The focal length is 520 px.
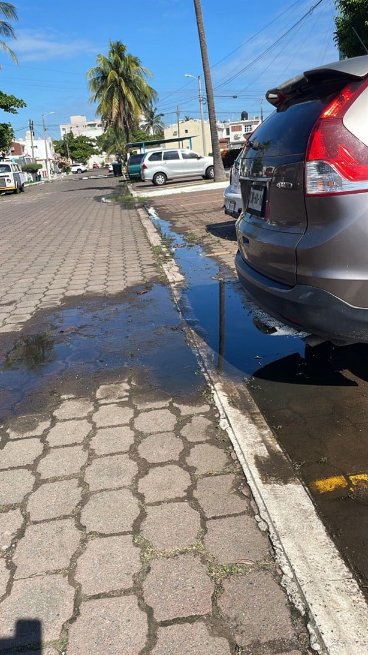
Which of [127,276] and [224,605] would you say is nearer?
[224,605]

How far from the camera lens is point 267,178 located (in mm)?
3418

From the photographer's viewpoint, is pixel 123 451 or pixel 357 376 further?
pixel 357 376

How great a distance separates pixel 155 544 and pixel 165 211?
1461 centimetres

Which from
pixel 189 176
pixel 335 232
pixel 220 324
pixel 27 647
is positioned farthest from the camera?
pixel 189 176

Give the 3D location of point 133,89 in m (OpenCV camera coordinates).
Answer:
(-3.83, -18.00, 39.06)

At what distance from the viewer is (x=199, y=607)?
79.7 inches

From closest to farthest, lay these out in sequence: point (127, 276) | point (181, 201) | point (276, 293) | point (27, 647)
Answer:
point (27, 647) → point (276, 293) → point (127, 276) → point (181, 201)

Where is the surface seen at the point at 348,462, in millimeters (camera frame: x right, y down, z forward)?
(914, 750, 2871)

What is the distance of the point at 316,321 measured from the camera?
119 inches

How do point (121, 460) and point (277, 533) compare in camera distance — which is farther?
point (121, 460)

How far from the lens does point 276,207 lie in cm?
333

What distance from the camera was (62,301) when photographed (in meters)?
6.57

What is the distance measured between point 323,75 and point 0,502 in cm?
303

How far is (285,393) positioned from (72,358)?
2003 mm

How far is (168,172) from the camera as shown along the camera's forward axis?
27141 mm

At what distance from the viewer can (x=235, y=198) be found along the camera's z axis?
9.23 metres

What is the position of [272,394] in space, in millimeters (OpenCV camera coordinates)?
(639, 483, 3736)

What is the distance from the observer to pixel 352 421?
10.7 ft

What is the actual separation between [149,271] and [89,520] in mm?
5562

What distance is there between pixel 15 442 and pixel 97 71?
41320 millimetres

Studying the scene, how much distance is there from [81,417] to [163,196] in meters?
18.9

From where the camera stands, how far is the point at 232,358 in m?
4.41
